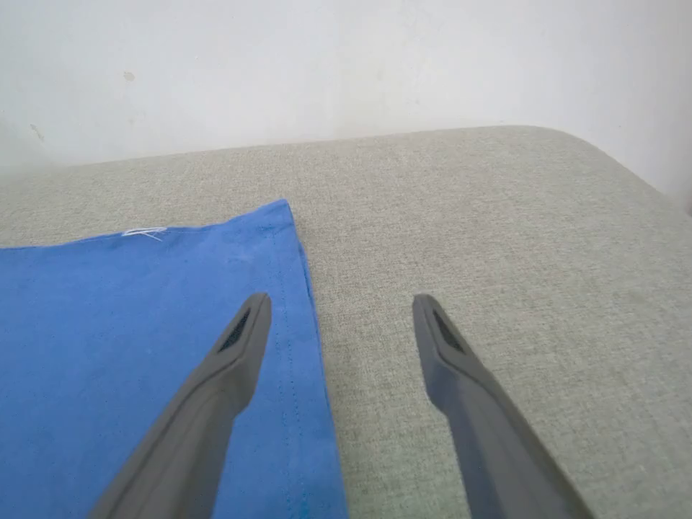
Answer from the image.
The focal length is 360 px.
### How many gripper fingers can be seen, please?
Two fingers.

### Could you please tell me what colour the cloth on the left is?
The cloth is blue.

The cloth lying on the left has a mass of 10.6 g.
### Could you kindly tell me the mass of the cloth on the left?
10.6 g

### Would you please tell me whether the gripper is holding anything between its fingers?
No, there is nothing held between the gripper's fingers.

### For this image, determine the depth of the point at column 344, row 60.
approximately 38.3 centimetres

